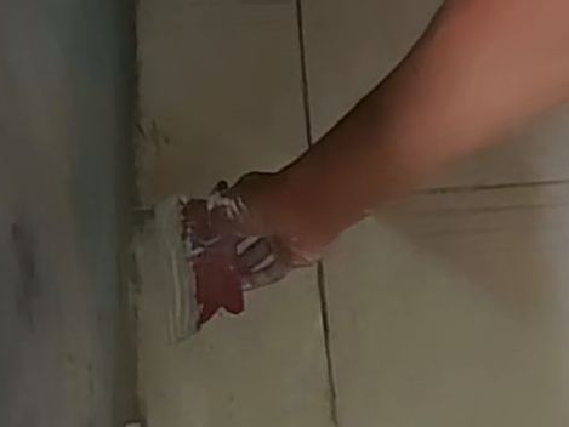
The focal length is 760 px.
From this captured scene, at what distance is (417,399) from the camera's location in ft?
2.56

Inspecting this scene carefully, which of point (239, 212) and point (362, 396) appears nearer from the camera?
point (239, 212)

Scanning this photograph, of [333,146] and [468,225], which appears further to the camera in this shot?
[468,225]

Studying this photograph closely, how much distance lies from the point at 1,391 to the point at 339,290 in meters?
0.43

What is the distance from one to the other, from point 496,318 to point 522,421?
0.349ft

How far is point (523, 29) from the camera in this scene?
0.35m

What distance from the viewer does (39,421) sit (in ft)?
1.62

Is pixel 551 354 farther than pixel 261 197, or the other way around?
pixel 551 354

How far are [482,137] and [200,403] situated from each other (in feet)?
1.55

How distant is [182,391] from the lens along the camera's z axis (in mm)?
780

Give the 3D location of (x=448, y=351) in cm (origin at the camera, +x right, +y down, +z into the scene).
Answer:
(17.1, 14.4, 80.0)

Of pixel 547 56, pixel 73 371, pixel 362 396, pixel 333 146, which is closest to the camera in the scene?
pixel 547 56

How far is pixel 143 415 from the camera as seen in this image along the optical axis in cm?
77.1

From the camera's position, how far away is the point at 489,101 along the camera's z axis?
38.0 centimetres

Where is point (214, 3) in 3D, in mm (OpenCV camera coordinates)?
(-85, -255, 923)

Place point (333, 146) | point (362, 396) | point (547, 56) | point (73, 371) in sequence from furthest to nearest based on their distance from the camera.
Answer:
point (362, 396), point (73, 371), point (333, 146), point (547, 56)

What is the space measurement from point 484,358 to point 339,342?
0.15 meters

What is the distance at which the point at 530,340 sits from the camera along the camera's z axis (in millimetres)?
804

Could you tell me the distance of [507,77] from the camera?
14.47 inches

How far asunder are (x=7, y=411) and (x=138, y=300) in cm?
34.7

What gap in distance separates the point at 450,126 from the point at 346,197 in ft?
0.36

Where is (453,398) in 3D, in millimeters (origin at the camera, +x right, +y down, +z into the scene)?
(172, 189, 783)

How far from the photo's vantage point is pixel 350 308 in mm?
797
